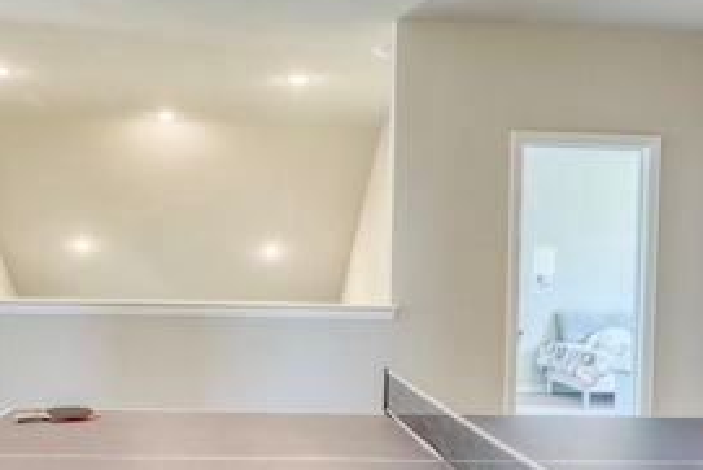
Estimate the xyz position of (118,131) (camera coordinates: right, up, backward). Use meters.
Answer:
(-2.16, 0.93, -6.91)

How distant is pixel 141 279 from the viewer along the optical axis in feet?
26.3

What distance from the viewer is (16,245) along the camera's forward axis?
24.9 feet

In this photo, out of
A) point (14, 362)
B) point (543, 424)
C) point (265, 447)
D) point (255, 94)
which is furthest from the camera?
point (255, 94)

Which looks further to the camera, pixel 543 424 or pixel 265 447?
pixel 543 424

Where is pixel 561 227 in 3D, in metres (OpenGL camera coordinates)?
(1.74, 0.03, -6.62)

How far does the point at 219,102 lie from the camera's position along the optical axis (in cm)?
620

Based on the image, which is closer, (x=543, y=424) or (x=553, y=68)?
(x=543, y=424)

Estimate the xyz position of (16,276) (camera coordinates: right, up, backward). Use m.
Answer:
(-3.60, -0.46, -7.82)

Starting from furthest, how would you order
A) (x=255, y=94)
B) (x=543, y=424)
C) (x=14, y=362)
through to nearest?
(x=255, y=94), (x=14, y=362), (x=543, y=424)

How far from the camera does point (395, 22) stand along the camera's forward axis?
428 centimetres

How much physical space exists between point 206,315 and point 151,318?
0.97 ft

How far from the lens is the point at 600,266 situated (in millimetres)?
6704

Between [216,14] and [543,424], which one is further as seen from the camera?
[216,14]

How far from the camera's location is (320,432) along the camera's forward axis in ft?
6.84

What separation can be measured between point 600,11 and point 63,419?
340cm

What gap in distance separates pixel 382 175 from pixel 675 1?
11.1 feet

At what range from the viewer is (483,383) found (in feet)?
13.9

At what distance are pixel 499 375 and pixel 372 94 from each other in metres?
2.60

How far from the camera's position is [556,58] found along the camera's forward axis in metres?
4.44

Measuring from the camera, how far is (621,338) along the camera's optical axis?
6.57 meters

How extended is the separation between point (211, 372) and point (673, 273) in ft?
8.73

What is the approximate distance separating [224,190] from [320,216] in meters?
1.01
